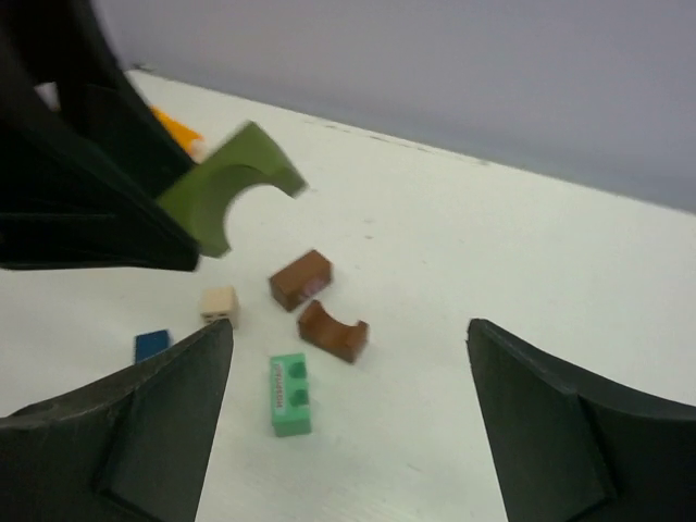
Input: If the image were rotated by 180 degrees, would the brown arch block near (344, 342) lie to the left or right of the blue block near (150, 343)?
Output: Left.
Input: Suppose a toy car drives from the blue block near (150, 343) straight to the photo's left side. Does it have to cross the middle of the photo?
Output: No.
